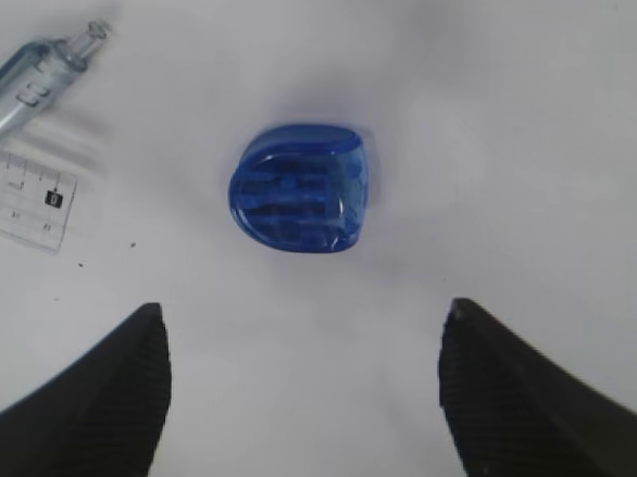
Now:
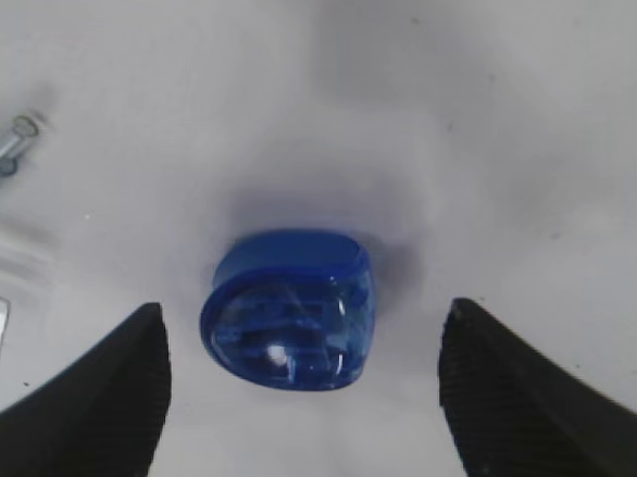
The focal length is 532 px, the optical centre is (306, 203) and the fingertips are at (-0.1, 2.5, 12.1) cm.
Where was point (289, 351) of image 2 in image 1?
[298, 217]
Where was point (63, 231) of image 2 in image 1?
[119, 126]
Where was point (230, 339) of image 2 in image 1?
[253, 206]
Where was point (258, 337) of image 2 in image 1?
[274, 205]
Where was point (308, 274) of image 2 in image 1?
[314, 148]
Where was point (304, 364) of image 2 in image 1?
[311, 229]
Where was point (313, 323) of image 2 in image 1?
[318, 193]
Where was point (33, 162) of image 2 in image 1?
[98, 65]
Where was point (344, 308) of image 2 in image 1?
[342, 181]
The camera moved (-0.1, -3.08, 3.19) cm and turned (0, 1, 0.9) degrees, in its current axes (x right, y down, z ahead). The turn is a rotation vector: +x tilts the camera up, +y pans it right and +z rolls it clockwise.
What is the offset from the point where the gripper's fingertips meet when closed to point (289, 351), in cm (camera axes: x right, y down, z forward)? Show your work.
Same point in image 1: (298, 217)
Lens distortion: small
Corrected for the turn = (298, 217) rotated by (0, -1, -0.9) degrees = (289, 217)
Shift in y = 217 - 351 = -134 px
Pixels from centre = 217 - 203 = 14 px
Depth = (focal length × move down - pixels from centre × move ahead) / shift = (532 × (-3.08) - 14 × 3.19) / (-134) = (-1638.56 - 44.66) / (-134) = -1683.22 / (-134) = 12.6 cm
Right of the camera = (x - centre x) × depth / focal length = (289 - 306) × 12.6 / 532 = -0.4 cm
Down from the camera = (y - centre y) × depth / focal length = (351 - 203) × 12.6 / 532 = 3.5 cm
From the fingertips = (right, down, depth) - fingertips = (-0.4, 3.5, 12.6) - (-0.1, 2.5, 12.1) = (-0.3, 1.0, 0.5) cm
Would the fingertips close on that exact spot? yes
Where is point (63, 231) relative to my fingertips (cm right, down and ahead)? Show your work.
Same point in image 1: (119, 126)
Lens distortion: small
Corrected for the turn = (119, 126) rotated by (0, -1, -0.9) degrees = (107, 129)
Shift in y = 129 - 231 = -102 px
Pixels from centre = 129 - 203 = -74 px
Depth = (focal length × move down - pixels from centre × move ahead) / shift = (532 × (-3.08) - (-74) × 3.19) / (-102) = (-1638.56 - (-236.06)) / (-102) = -1402.5 / (-102) = 13.8 cm
Right of the camera = (x - centre x) × depth / focal length = (63 - 306) × 13.8 / 532 = -6.3 cm
Down from the camera = (y - centre y) × depth / focal length = (231 - 203) × 13.8 / 532 = 0.7 cm
From the fingertips = (right, down, depth) - fingertips = (-6.3, 0.7, 13.8) - (-0.1, 2.5, 12.1) = (-6.2, -1.8, 1.7) cm
Would the fingertips close on that exact spot? no
